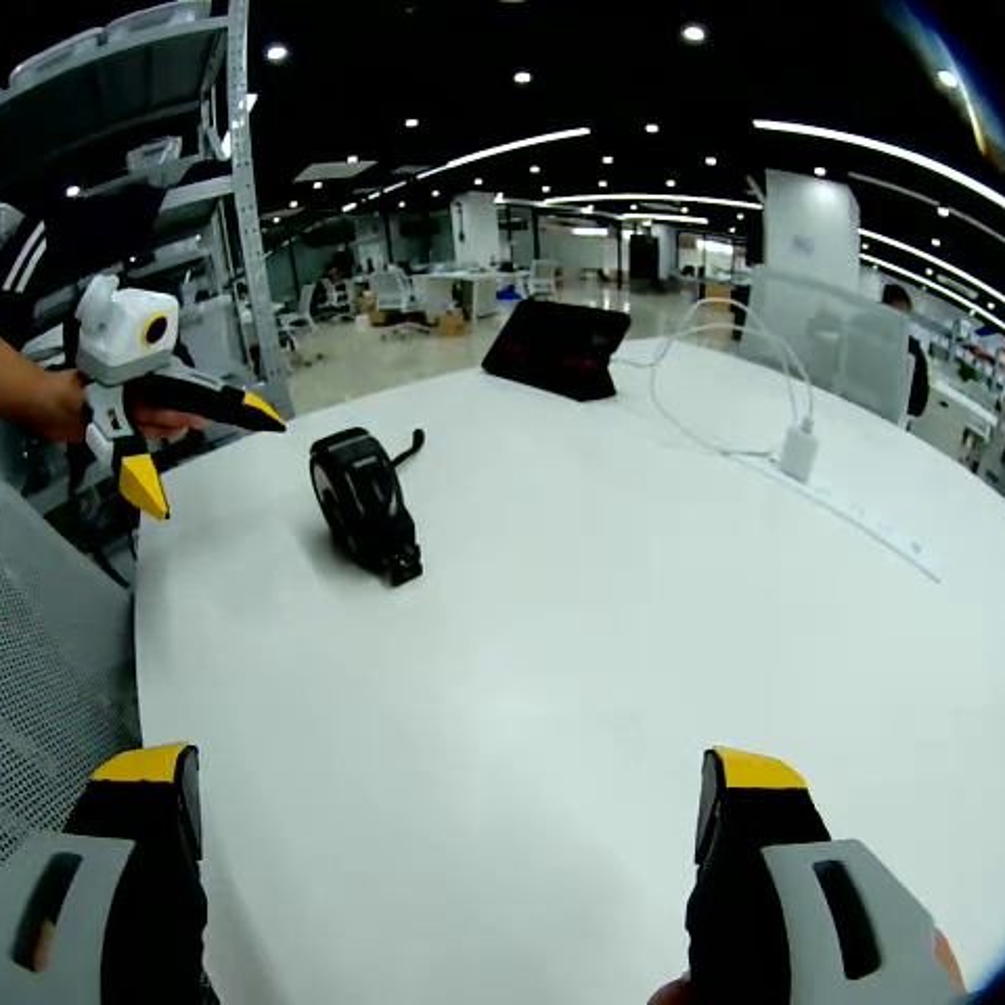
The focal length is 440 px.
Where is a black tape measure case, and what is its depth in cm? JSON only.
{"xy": [354, 480], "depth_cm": 27.5}
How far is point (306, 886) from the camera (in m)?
0.14
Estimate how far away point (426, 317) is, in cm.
419.4
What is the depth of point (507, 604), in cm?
26.8
